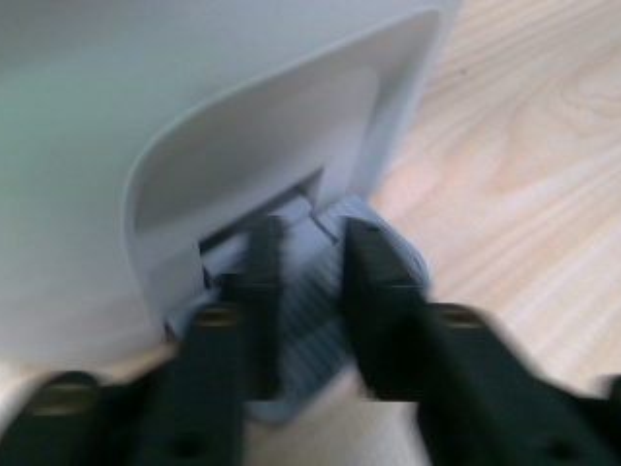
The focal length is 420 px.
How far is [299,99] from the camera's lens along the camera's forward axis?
0.259 feet

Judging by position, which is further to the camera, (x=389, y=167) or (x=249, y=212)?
(x=389, y=167)

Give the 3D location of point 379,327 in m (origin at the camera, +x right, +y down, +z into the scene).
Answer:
(0.012, 0.017, 0.075)

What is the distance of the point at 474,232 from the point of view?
0.148 m

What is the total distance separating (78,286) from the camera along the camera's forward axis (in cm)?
6.8

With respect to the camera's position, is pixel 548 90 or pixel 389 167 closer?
pixel 389 167

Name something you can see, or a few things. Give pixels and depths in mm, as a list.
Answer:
- grey pedal (321,299): 101 mm

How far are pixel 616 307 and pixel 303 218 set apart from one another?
0.102 metres

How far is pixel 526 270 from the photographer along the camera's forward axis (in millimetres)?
141

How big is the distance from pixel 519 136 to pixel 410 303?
0.138 m

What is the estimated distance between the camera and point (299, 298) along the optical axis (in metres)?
0.100

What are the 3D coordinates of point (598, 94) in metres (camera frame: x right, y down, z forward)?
(0.135, -0.065, 0.209)

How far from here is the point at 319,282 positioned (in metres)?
0.103

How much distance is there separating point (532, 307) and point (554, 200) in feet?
0.165

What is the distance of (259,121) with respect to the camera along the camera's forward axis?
0.243ft

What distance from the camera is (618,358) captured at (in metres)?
0.126

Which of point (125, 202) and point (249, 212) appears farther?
point (249, 212)

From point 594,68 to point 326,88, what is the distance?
0.671 feet
